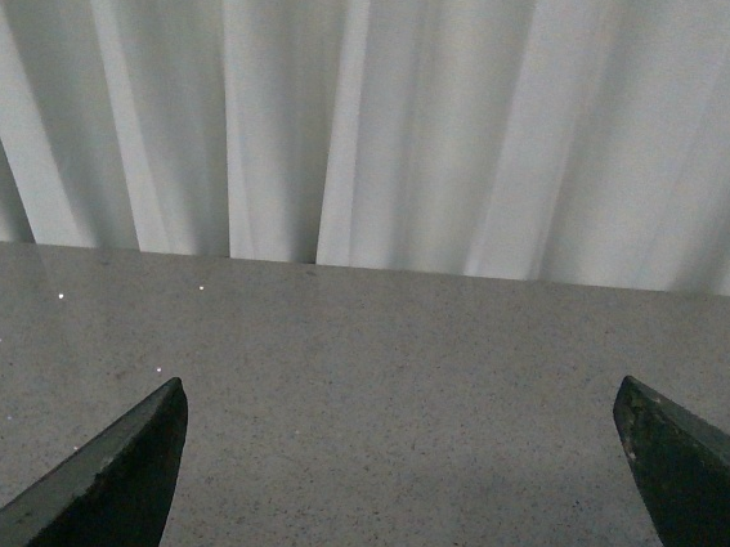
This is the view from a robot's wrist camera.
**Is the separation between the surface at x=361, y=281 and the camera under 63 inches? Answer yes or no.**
yes

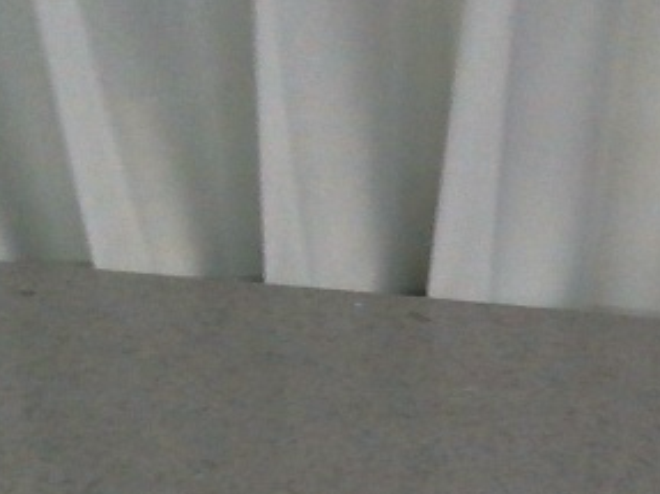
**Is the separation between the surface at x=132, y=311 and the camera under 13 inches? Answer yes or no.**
no

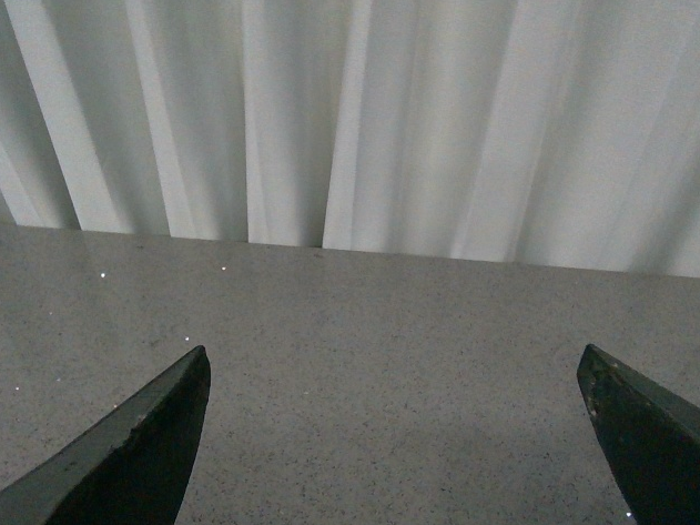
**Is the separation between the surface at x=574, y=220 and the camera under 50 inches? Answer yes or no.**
yes

